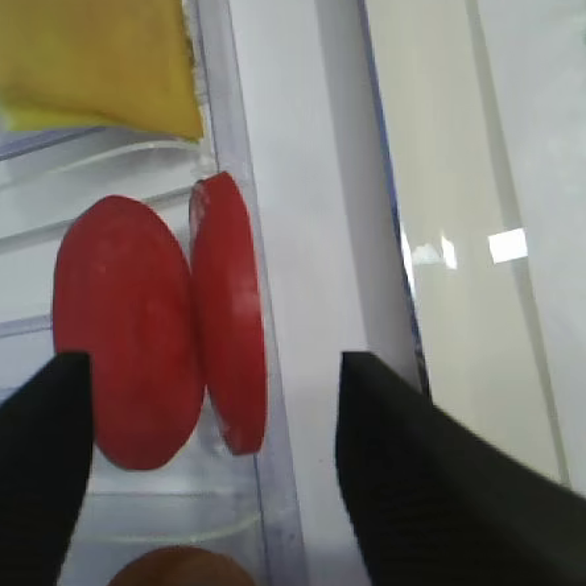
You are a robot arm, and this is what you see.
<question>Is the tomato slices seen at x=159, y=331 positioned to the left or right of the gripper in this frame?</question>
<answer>Left.</answer>
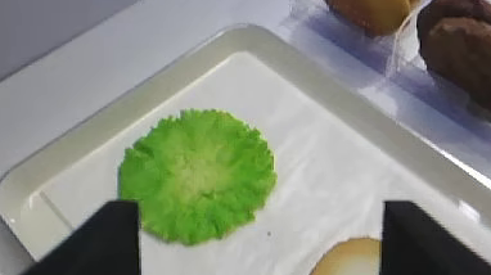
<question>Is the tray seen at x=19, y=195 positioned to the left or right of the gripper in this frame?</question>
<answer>Left.</answer>
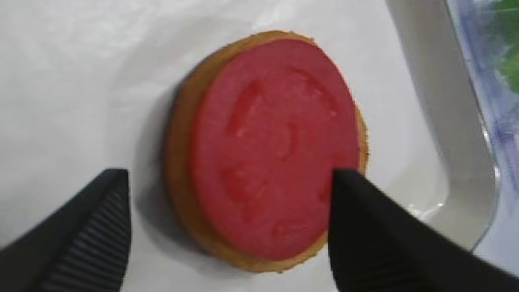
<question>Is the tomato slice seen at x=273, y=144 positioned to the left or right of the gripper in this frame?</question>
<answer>Right.</answer>
